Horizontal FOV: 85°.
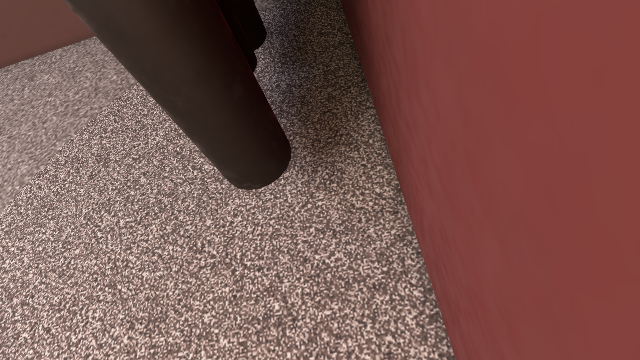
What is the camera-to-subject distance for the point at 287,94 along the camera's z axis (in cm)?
122.8

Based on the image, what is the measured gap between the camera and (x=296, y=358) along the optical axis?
0.79 meters

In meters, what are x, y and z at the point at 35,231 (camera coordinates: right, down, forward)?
(-0.957, 0.173, 1.184)

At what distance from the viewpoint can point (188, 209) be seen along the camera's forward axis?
3.531 feet

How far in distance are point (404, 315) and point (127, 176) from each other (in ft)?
3.29

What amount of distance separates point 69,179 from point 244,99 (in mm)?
1010

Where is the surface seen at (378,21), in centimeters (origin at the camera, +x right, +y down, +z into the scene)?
(9.6, -26.0, 57.7)

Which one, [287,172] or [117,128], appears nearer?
[287,172]

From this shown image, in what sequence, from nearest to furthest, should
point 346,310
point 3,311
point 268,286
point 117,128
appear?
point 346,310 < point 268,286 < point 3,311 < point 117,128

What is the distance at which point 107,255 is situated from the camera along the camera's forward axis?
1062 mm

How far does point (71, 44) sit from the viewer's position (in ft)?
5.86

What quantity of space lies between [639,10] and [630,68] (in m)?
0.02

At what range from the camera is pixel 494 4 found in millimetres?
181

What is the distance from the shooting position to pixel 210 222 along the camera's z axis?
103.3 cm

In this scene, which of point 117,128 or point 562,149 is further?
point 117,128

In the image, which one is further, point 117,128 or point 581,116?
point 117,128

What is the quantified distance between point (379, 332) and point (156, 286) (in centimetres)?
61.3

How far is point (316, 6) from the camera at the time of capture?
1449mm

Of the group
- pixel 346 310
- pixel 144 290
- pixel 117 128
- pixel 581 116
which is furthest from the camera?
pixel 117 128

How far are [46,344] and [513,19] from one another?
1266 mm

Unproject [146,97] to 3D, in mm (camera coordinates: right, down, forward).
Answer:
(-696, -331, 1413)

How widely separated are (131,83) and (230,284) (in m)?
1.05

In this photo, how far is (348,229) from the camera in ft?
3.01
